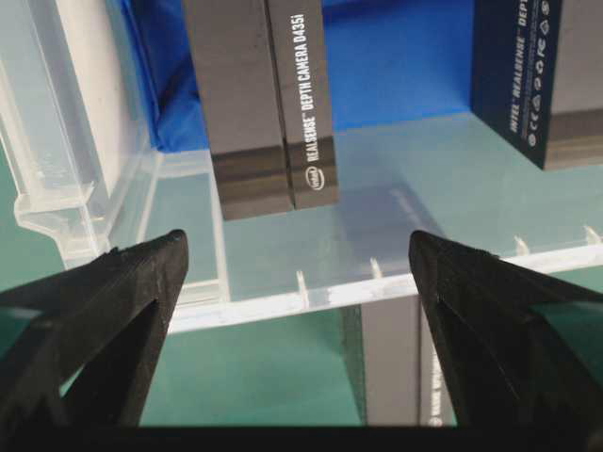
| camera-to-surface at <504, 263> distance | 13 cm. |
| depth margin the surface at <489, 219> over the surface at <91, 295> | 15 cm. |
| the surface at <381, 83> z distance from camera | 33 cm. |
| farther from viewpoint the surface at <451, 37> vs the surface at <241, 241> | The surface at <451, 37>. |
